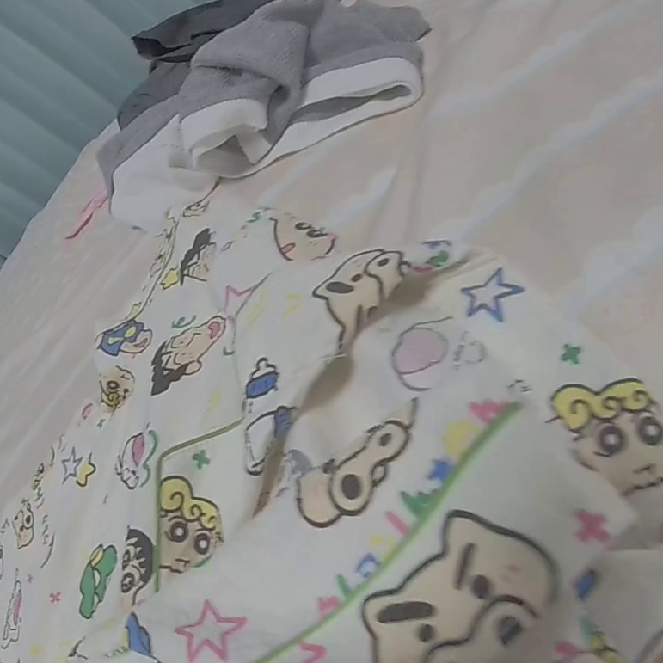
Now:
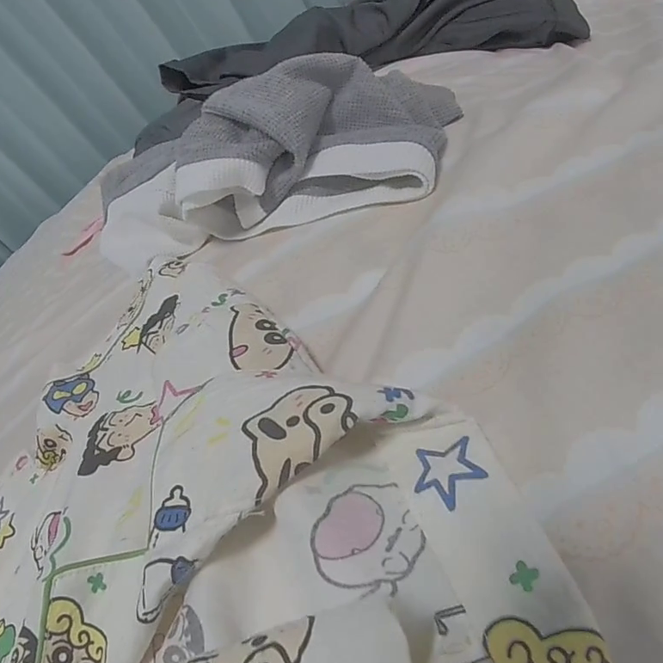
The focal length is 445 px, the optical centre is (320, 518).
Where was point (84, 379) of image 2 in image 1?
[132, 324]
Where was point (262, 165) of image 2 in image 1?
[261, 101]
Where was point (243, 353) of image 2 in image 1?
[292, 249]
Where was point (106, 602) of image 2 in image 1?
[211, 474]
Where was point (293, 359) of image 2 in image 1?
[336, 246]
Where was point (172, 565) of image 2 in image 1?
[273, 415]
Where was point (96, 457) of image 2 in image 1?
[166, 377]
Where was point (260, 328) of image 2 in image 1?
[299, 228]
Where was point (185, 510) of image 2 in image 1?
[273, 374]
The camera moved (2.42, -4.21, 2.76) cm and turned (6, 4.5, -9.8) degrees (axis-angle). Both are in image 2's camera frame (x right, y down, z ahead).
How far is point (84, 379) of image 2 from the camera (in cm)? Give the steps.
Match in image 1: (132, 324)
Lens distortion: too large to triangulate
Depth ≈ 28.7 cm
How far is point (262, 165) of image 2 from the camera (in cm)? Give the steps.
Match in image 1: (261, 101)
Lens distortion: too large to triangulate
Depth ≈ 23.7 cm
